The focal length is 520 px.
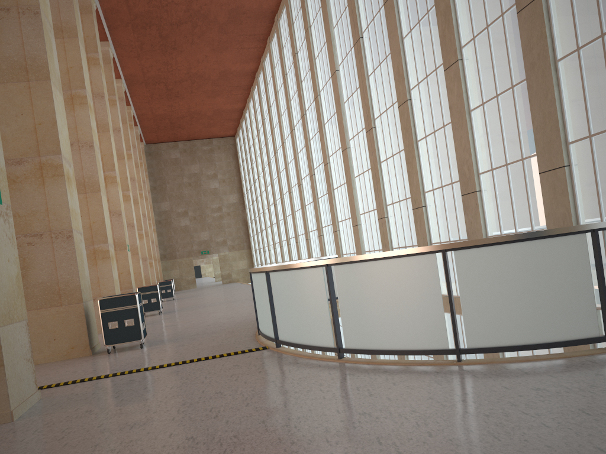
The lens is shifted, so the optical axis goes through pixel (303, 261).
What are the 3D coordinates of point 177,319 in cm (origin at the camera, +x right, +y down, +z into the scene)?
(-528, 246, 2210)

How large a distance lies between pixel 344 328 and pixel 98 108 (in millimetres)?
23289

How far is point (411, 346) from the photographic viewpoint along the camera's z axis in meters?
8.08

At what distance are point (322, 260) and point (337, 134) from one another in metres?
17.0

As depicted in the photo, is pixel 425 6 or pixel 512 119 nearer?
pixel 512 119

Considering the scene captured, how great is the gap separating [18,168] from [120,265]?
44.0 feet

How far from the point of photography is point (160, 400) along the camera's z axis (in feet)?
26.3

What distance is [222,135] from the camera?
61.5 metres

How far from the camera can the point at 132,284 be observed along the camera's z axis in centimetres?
2736

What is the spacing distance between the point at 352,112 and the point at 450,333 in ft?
35.6

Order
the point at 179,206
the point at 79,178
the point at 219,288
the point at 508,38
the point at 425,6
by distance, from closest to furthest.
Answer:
the point at 508,38
the point at 425,6
the point at 79,178
the point at 219,288
the point at 179,206

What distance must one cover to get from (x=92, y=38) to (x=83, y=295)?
18.4 m

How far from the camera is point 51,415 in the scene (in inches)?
316

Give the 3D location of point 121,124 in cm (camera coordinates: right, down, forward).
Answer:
(-1195, -900, 3439)

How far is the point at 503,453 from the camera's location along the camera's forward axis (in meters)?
4.40

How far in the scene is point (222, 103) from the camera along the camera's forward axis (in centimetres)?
4942

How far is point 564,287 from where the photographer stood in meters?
7.22

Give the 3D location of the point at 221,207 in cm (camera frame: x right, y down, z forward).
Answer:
(-968, -644, 6230)

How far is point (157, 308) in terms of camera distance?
86.4ft

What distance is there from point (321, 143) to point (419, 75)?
11330 mm

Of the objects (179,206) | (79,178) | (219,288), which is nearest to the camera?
(79,178)

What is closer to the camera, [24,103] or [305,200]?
[24,103]

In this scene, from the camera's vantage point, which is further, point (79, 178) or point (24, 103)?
point (79, 178)
